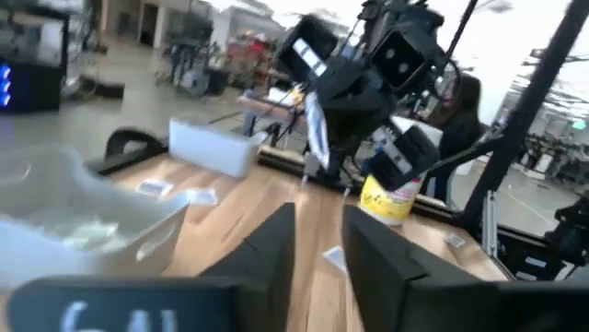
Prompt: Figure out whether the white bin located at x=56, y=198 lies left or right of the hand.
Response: Left

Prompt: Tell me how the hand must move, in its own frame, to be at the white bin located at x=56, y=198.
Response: Left 31.5 cm; down 10.6 cm; forward 24.1 cm

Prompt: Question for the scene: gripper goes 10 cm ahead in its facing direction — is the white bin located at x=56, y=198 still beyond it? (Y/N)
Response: Y

